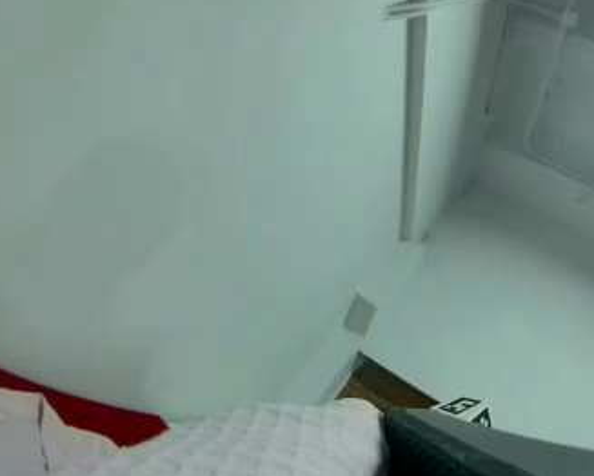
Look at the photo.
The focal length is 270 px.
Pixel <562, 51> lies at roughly 96.8 centimeters from the camera.
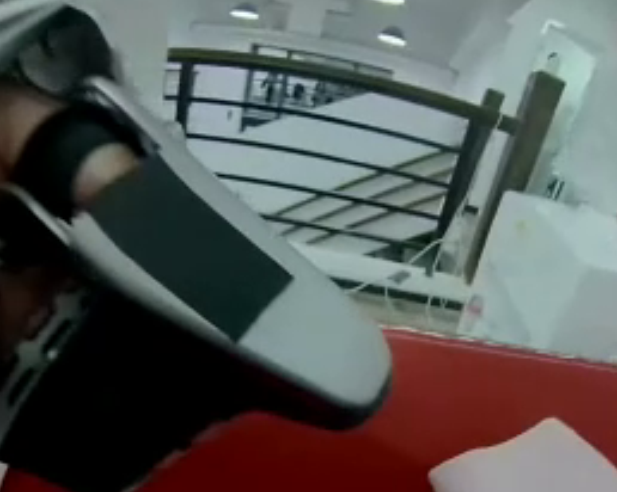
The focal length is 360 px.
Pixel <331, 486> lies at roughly 14.0 centimeters from the camera.
